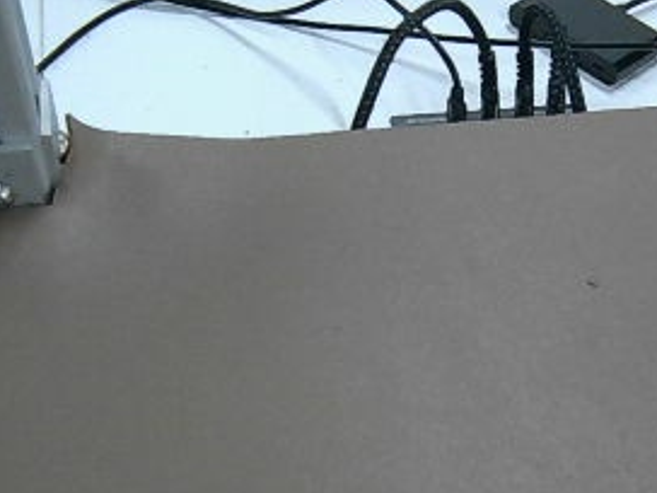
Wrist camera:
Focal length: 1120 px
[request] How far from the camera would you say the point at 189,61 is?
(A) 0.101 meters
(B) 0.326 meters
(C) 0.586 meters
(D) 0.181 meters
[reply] (C) 0.586 meters
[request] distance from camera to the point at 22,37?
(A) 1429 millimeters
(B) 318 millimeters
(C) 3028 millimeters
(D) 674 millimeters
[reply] (B) 318 millimeters
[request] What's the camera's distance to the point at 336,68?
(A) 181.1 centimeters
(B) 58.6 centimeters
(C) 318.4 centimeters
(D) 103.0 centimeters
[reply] (B) 58.6 centimeters
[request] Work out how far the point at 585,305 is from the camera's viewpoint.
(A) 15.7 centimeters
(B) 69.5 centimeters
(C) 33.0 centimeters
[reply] (C) 33.0 centimeters
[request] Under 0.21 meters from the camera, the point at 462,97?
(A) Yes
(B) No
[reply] (B) No
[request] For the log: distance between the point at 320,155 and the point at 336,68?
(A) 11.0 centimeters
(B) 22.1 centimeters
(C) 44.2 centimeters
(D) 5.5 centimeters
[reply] (B) 22.1 centimeters
